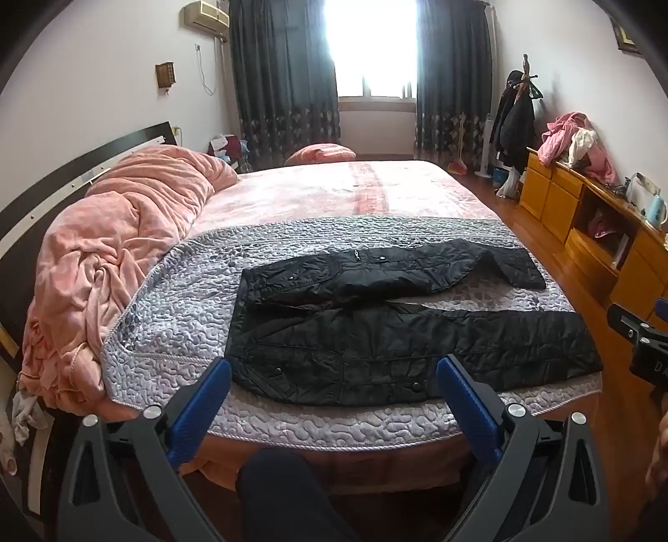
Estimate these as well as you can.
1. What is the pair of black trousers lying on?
The trousers are lying on a silvery-grey quilted cover on the bed.
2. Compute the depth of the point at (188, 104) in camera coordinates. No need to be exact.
171 centimeters.
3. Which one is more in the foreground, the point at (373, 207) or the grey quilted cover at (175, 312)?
The grey quilted cover at (175, 312).
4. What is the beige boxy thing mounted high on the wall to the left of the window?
An air conditioner
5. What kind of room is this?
It is a bedroom with a large bed and a window with dark curtains.
